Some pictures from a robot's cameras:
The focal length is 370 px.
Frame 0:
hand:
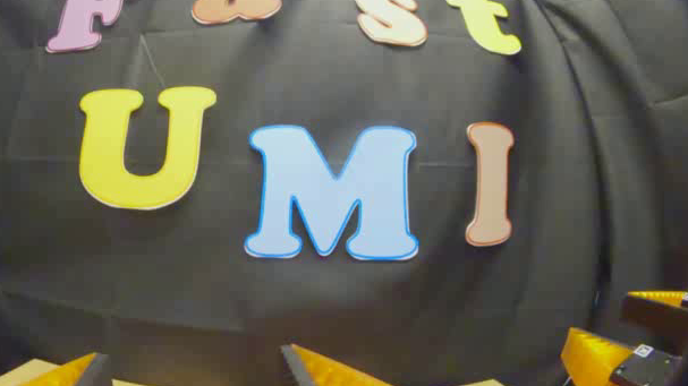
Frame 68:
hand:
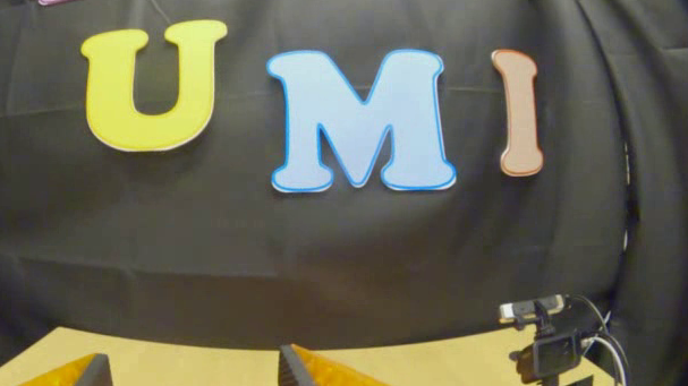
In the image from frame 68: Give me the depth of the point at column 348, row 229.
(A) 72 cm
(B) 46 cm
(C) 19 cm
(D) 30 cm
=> A
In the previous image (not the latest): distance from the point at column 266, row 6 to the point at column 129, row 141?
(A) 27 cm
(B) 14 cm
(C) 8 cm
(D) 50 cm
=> D
